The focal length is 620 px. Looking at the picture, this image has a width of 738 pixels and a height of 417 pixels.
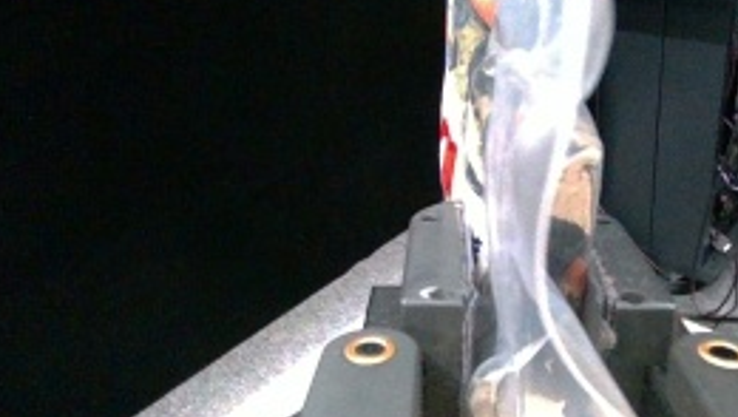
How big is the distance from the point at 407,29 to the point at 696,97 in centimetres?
57.5

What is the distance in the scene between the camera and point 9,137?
0.796 metres

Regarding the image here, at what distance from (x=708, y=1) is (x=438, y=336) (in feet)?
3.873

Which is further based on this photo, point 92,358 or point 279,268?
point 279,268

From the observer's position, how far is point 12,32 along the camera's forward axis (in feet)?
2.516

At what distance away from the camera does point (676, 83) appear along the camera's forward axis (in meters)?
1.137

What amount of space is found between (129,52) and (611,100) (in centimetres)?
92.1

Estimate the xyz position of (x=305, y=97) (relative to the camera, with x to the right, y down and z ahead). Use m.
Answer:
(-0.103, -0.188, 1.067)

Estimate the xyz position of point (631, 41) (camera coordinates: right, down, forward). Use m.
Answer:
(0.521, -0.332, 1.163)

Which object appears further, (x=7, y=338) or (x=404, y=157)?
(x=404, y=157)

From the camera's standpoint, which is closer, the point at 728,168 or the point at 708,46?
the point at 708,46

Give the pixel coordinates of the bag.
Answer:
(526, 80)

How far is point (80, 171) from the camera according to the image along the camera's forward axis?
2.818 ft

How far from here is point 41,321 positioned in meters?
0.875

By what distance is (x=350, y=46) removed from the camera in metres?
1.102

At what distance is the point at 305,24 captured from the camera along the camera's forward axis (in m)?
1.026

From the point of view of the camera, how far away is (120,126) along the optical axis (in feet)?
2.881

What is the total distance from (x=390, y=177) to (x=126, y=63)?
55.1cm
